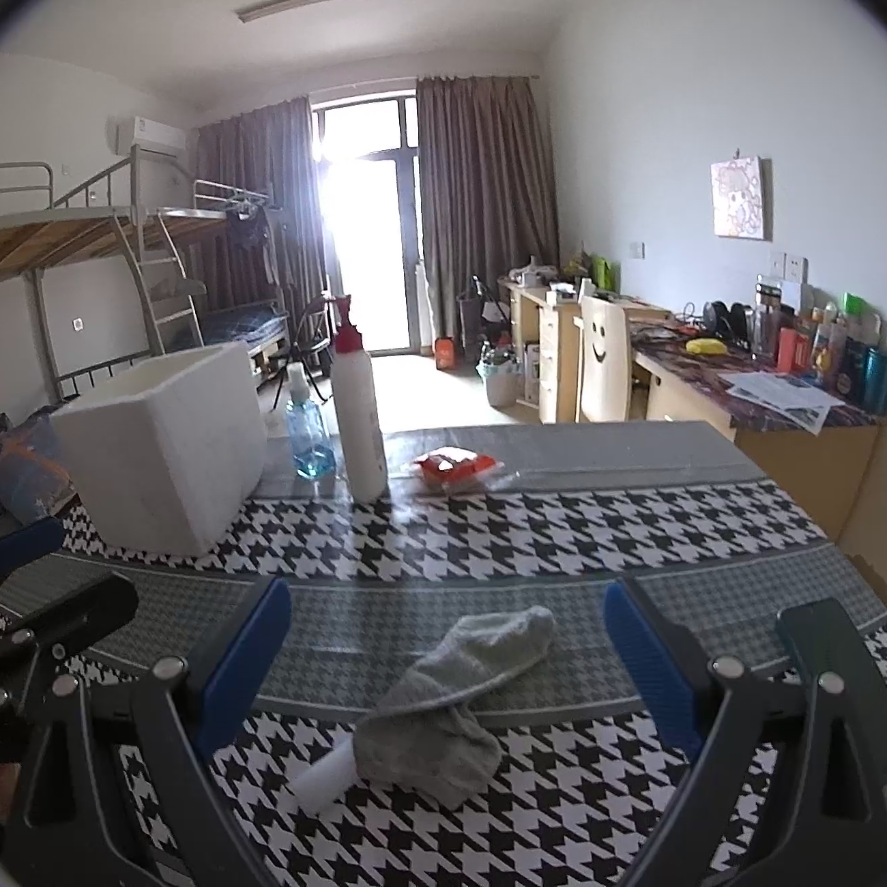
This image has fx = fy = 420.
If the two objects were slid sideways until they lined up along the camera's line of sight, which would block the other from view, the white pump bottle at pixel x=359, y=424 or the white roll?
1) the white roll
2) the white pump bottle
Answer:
1
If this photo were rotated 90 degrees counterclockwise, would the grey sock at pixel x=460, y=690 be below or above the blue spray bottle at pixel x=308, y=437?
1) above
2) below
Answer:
1
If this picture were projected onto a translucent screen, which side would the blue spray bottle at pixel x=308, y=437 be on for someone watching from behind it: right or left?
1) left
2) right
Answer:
2
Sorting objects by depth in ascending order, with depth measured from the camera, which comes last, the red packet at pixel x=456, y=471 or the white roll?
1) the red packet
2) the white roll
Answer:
1
